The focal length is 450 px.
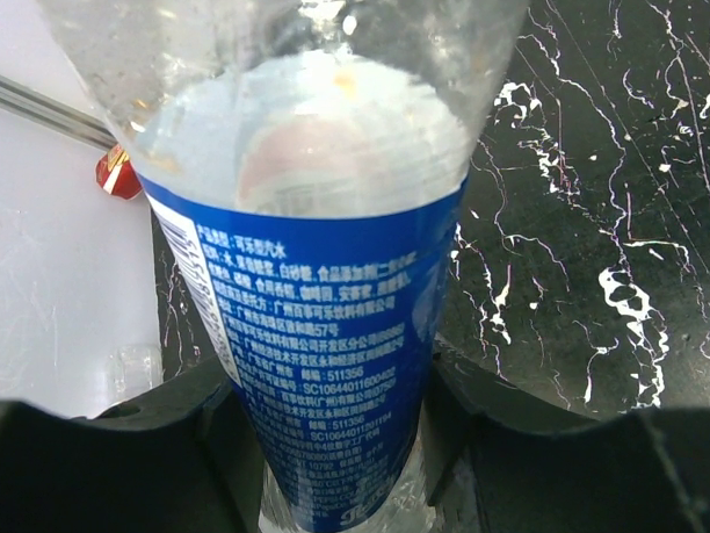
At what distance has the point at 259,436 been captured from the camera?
9.4 cm

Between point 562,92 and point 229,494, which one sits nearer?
point 229,494

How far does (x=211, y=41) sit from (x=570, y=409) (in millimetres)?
354

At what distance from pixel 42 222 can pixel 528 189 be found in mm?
607

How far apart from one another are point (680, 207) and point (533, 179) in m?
0.11

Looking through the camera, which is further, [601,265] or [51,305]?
[51,305]

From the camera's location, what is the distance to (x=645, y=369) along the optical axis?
311mm

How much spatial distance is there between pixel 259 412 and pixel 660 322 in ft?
1.06

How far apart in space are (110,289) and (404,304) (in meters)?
0.67

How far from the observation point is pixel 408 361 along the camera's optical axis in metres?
0.08

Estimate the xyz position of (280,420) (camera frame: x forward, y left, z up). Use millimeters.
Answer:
(84, 14, -29)

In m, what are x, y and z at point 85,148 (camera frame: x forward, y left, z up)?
(0.700, 0.423, 0.186)

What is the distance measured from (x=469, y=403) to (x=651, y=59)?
38.9 centimetres

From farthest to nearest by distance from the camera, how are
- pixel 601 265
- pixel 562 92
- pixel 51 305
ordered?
pixel 51 305
pixel 562 92
pixel 601 265

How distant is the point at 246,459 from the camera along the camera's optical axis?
3.78 inches

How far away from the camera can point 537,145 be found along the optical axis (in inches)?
15.17

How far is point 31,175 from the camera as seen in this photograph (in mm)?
612

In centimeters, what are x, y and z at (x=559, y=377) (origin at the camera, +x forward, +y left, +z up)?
(34.0, -15.4, -8.4)

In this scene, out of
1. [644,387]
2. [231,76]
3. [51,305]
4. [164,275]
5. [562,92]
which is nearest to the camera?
[231,76]

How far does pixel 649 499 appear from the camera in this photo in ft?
0.12

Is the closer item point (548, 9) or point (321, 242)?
point (321, 242)

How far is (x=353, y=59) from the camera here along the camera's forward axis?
0.05 meters

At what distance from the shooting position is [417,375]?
3.51 inches
